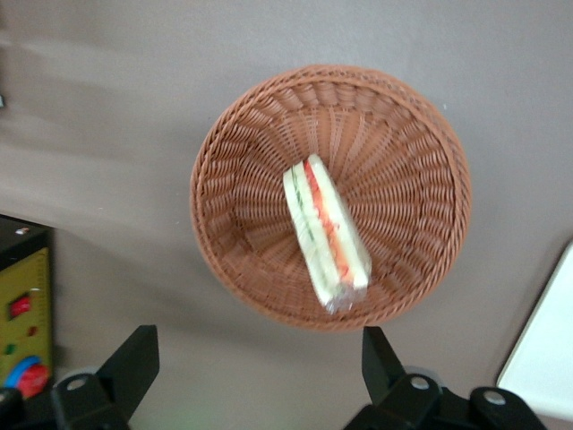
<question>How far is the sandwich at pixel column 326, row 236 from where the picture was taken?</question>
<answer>about 33.4 centimeters</answer>
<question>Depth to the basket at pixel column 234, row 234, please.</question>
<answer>about 42.2 centimeters</answer>
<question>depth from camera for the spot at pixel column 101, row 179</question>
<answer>about 43.6 centimeters</answer>
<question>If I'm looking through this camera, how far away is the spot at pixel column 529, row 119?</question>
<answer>about 36.4 centimeters</answer>
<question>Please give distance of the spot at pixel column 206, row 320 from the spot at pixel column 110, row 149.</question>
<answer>about 26.0 centimeters</answer>
